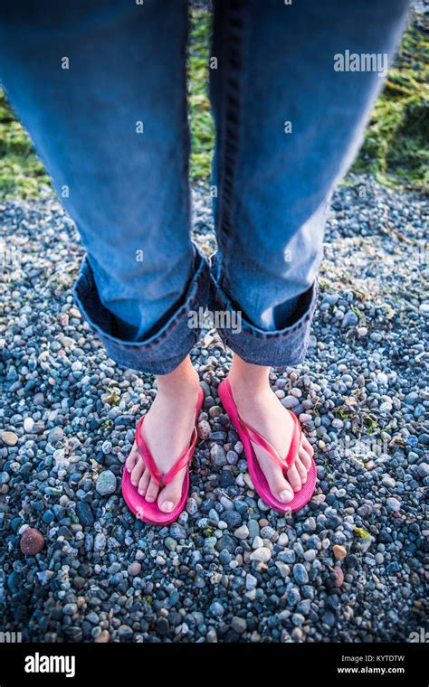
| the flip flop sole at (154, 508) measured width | 9.6 centimeters |
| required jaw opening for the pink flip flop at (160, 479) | 9.5 centimeters |
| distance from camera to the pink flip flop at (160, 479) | 88.5 centimeters |
